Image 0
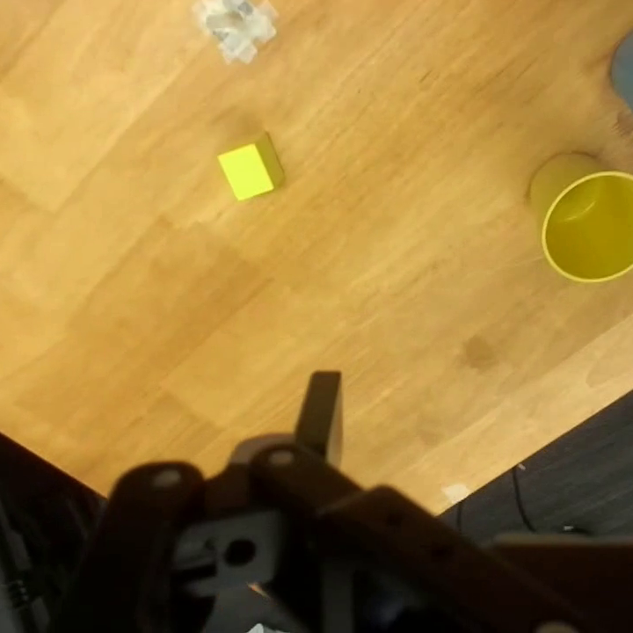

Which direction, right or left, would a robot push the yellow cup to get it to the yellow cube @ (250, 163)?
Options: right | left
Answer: left
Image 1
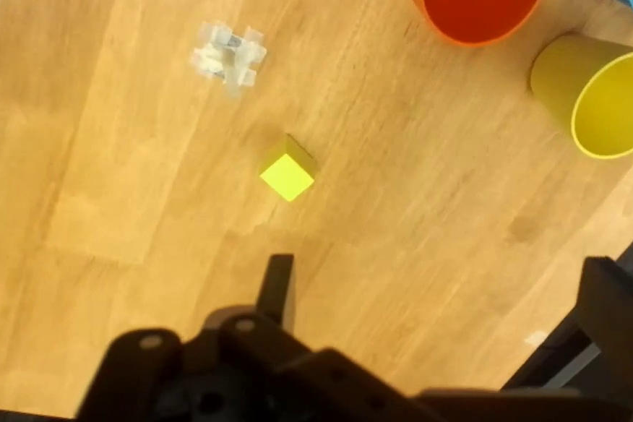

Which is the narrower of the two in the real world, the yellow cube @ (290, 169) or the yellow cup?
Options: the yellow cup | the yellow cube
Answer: the yellow cube
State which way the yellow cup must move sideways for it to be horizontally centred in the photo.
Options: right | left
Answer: left
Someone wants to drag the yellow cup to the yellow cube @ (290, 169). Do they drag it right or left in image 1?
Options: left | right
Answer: left
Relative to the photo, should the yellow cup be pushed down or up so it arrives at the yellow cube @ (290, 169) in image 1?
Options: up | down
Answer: down
